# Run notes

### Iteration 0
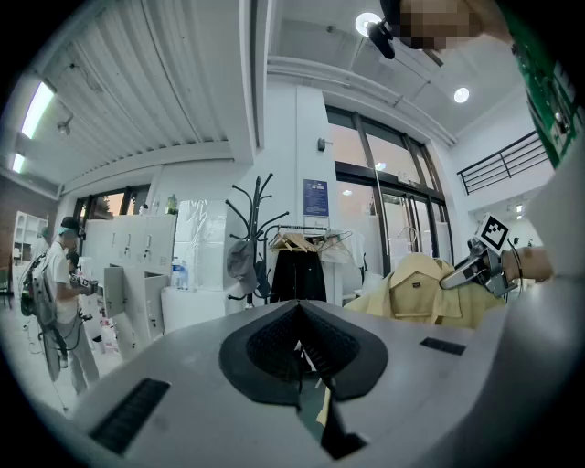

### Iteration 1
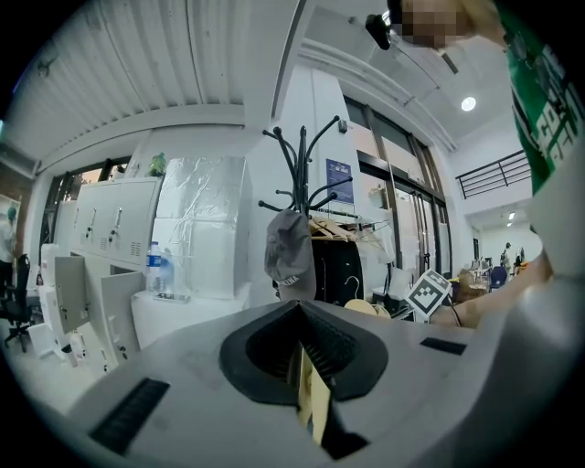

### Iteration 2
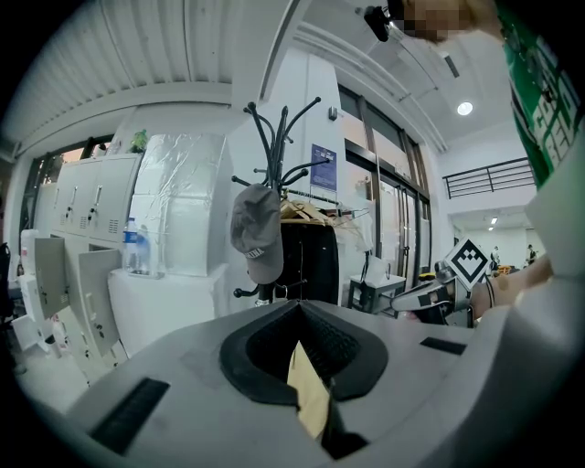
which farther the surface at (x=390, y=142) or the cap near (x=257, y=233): The surface at (x=390, y=142)
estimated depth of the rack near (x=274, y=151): 0.4 m
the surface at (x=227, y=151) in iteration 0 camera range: 1.4 m
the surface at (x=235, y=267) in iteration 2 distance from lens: 0.9 m
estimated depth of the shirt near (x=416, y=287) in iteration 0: 0.3 m
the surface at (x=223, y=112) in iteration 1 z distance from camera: 1.0 m
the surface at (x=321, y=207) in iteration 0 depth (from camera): 1.5 m
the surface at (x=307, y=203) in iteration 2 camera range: 0.9 m
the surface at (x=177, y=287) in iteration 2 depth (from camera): 0.4 m
